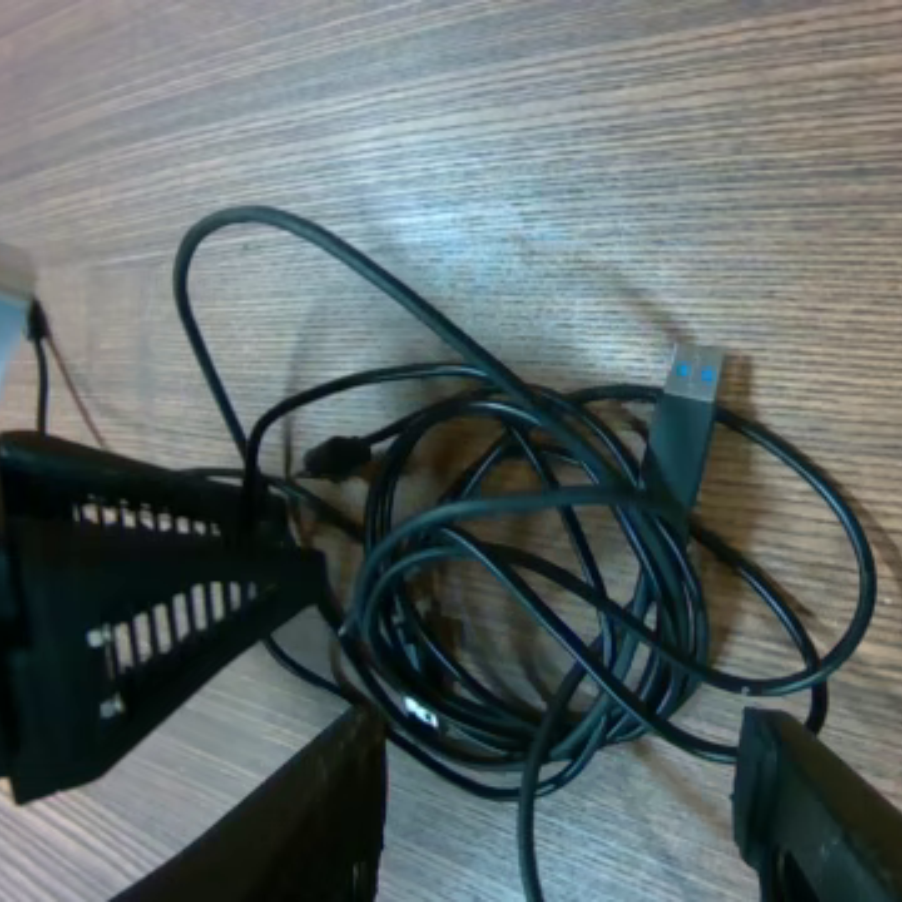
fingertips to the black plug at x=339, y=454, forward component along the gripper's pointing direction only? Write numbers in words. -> Six inches
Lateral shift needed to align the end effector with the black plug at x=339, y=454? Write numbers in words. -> Left by three inches
